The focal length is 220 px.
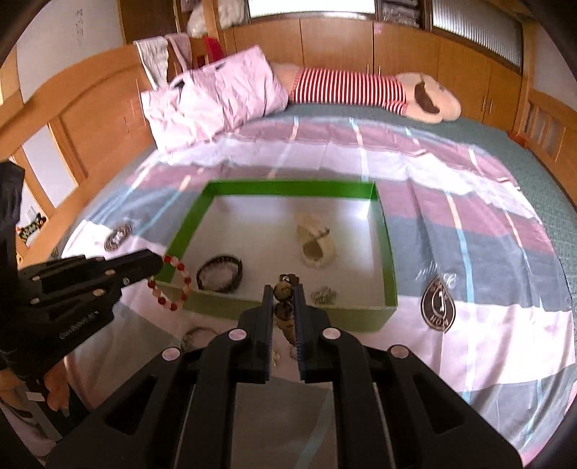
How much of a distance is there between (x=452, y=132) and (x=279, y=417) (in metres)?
1.02

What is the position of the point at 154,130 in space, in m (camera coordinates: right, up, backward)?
(-0.443, 0.357, -0.601)

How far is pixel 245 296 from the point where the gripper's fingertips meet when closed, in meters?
0.17

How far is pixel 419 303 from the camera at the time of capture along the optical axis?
245 mm

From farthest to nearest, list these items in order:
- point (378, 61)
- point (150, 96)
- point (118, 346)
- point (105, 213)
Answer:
point (378, 61) → point (150, 96) → point (105, 213) → point (118, 346)

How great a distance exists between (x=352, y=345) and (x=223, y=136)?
0.71m

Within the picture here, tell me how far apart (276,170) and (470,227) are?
1.416 ft

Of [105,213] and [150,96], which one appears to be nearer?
[105,213]

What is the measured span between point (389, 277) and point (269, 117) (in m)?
0.74

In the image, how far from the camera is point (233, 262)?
306mm

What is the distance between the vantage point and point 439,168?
0.44 m

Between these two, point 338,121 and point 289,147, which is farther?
point 338,121

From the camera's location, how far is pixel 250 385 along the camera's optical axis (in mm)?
206

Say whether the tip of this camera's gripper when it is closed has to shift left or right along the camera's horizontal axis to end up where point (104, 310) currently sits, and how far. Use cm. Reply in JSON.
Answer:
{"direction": "left", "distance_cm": 9.4}

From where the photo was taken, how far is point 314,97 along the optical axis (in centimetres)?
84.5

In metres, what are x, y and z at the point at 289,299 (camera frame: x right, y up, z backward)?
(0.002, -0.036, -0.121)

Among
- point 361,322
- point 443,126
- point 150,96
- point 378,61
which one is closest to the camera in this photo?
point 361,322

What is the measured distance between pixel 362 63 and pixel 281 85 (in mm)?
531

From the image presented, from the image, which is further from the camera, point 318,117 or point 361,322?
point 318,117

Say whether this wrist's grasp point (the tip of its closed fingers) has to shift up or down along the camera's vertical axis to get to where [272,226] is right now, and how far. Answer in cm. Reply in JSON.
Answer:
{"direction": "up", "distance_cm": 5.2}

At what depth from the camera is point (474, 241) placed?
294 millimetres

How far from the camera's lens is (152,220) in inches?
16.23

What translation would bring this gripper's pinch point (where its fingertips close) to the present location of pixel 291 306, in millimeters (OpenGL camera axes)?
(3, -4, 7)

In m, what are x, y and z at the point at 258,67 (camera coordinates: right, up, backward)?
(-0.098, 0.639, -0.665)

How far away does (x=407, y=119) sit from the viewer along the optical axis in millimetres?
707

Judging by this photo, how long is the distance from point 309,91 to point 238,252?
2.777 feet

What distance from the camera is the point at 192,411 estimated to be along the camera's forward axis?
0.04 metres
